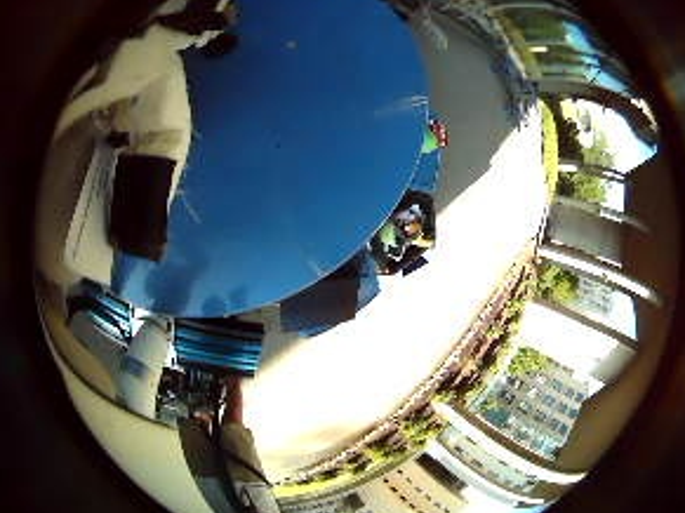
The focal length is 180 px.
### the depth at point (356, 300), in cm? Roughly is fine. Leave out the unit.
82

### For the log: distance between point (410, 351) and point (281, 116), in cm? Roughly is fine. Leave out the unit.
276

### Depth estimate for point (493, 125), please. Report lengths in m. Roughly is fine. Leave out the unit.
1.71

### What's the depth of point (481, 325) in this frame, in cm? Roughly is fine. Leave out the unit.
377

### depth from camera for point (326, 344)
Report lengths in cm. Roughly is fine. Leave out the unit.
141

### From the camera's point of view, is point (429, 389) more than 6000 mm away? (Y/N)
N

